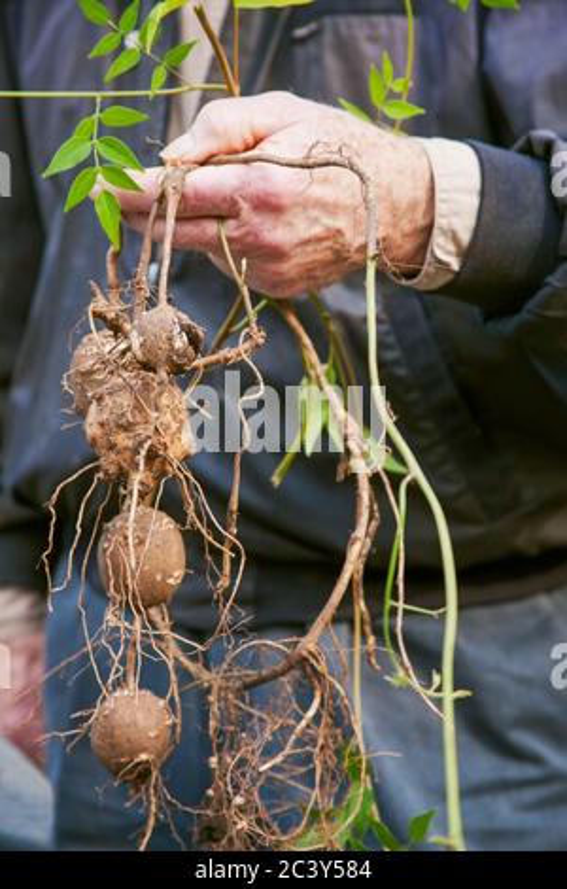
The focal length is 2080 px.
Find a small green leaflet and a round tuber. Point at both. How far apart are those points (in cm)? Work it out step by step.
Small green leaflet: pixel (110, 216), depth ≈ 102.0 cm
Round tuber: pixel (138, 428), depth ≈ 96.2 cm
Gap across the image ≈ 10.6 cm
Depth gap = 102.0 - 96.2 = 5.8 cm
Straight-line distance = sqrt(gap across the image^2 + depth gap^2) = sqrt(10.6^2 + 5.8^2) = 12.1 cm
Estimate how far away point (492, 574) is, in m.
1.348
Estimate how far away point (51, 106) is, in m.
1.482
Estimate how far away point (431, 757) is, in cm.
133.9
